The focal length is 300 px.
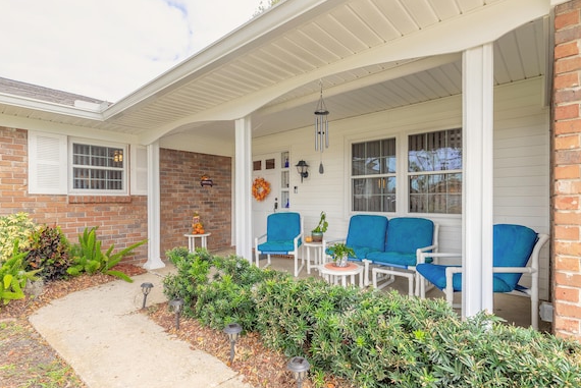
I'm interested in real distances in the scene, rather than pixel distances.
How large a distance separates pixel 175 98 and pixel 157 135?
162 cm

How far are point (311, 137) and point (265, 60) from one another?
2967 mm

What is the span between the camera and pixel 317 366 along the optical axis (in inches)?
71.6

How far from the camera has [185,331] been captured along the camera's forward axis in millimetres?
2640

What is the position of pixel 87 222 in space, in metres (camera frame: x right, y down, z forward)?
(-3.46, 0.49, 4.97)

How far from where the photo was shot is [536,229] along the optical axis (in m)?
3.55

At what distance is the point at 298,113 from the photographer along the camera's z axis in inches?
197

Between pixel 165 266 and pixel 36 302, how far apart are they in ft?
7.46

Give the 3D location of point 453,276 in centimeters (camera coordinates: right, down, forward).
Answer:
(154, 78, 279)

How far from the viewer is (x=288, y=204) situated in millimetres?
6196

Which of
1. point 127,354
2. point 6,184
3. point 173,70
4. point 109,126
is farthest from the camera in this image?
point 109,126

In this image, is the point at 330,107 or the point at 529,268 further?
the point at 330,107

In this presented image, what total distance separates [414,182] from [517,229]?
1.73 metres

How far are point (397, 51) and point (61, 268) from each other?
16.1 feet

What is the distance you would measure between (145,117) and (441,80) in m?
4.23

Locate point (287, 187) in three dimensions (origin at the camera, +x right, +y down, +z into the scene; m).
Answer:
(-0.06, -0.13, 6.31)

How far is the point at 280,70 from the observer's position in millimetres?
3092

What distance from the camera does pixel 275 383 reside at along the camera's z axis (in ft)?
5.97

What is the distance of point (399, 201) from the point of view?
468cm

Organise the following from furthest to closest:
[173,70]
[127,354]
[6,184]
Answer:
[6,184], [173,70], [127,354]

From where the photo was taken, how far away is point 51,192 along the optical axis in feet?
15.2

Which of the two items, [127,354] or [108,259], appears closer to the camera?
[127,354]
